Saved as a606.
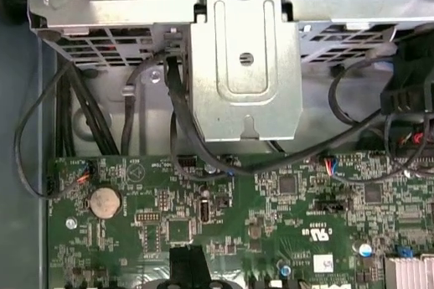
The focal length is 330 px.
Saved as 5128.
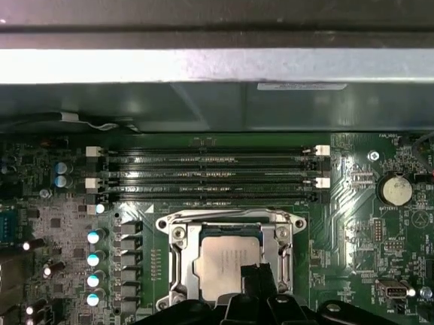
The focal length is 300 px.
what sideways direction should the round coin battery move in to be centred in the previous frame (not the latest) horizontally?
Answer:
right
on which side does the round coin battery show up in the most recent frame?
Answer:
right
